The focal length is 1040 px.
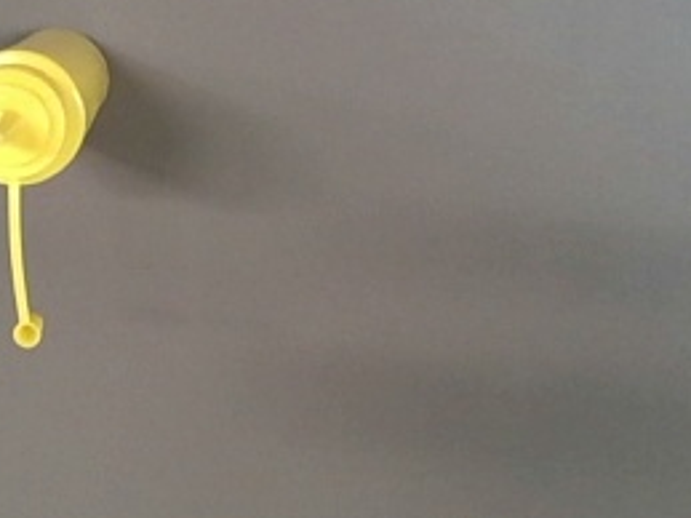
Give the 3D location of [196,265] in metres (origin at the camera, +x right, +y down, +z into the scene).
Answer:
(-0.075, 0.003, 0.511)

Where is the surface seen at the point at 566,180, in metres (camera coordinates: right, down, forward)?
(0.108, -0.040, 0.524)

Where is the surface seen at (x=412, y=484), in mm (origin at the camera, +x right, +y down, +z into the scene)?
(33, 118, 563)

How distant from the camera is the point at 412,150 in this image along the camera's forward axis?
20.01 inches

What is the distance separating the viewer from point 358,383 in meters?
0.542

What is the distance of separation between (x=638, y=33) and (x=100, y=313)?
0.296m

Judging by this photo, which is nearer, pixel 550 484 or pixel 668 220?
pixel 668 220

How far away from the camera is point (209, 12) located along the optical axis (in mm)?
475

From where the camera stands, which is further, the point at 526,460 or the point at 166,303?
the point at 526,460

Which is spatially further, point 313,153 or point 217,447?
point 217,447

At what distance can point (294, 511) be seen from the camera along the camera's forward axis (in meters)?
0.559

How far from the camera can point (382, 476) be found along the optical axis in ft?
1.835

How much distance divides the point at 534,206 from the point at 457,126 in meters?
0.057

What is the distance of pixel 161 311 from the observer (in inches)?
20.30

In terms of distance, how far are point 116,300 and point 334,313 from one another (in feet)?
0.361

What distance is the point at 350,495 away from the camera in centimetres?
56.0

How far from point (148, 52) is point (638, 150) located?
0.245 metres

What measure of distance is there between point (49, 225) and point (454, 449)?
0.788ft

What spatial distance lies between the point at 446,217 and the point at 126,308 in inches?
6.52

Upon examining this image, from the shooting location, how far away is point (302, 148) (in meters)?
0.500

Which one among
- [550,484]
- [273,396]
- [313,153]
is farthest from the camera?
[550,484]

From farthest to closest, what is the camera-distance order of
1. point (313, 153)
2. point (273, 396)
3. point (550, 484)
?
point (550, 484), point (273, 396), point (313, 153)

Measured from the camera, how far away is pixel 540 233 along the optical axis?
530 mm
